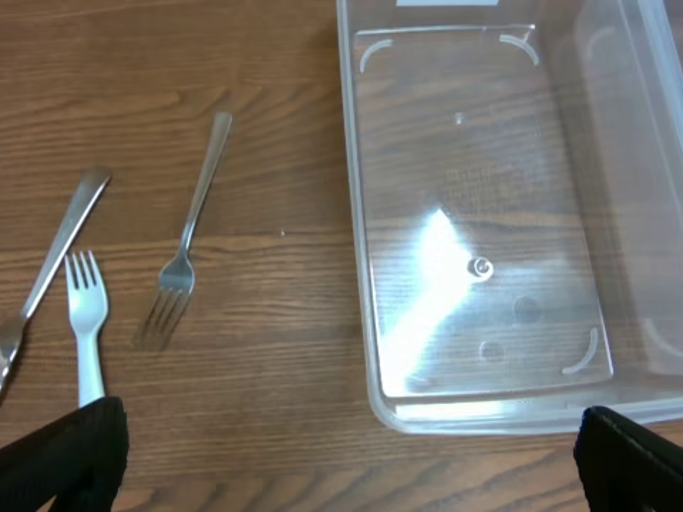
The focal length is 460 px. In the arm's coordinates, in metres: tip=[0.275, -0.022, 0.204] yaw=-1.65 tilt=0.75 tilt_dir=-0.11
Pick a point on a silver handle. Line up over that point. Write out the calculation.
Silver handle: pixel (94, 178)
Where the gripper would land: (341, 404)
Gap right in the image ≈ -0.182 m
Gap up in the image ≈ 0.155 m
Image right, in the arm's axes = (cos(yaw), sin(yaw)) = (cos(-1.65), sin(-1.65)) = (-0.079, -0.997)
Image up, in the arm's axes = (-sin(yaw), cos(yaw)) = (0.997, -0.079)
Move = gap right × image right + gap up × image up = -0.182 × (-0.079, -0.997) + 0.155 × (0.997, -0.079) = (0.169, 0.169) m
New position = tip + move = (0.275, -0.022) + (0.169, 0.169) = (0.444, 0.147) m
Length of the move = √(0.169² + 0.169²) = 0.239 m
Lined up already (within 0.02 m)? 0.239 ≥ 0.02, so no
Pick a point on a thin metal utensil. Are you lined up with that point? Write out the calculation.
Thin metal utensil: pixel (177, 275)
Where the gripper would land: (341, 404)
Gap right in the image ≈ -0.114 m
Gap up in the image ≈ 0.084 m
Image right, in the arm's axes = (cos(yaw), sin(yaw)) = (cos(-1.65), sin(-1.65)) = (-0.079, -0.997)
Image up, in the arm's axes = (-sin(yaw), cos(yaw)) = (0.997, -0.079)
Move = gap right × image right + gap up × image up = -0.114 × (-0.079, -0.997) + 0.084 × (0.997, -0.079) = (0.093, 0.107) m
New position = tip + move = (0.275, -0.022) + (0.093, 0.107) = (0.368, 0.085) m
Length of the move = √(0.093² + 0.107²) = 0.142 m
Lined up (within 0.02 m)? 0.142 ≥ 0.02, so no
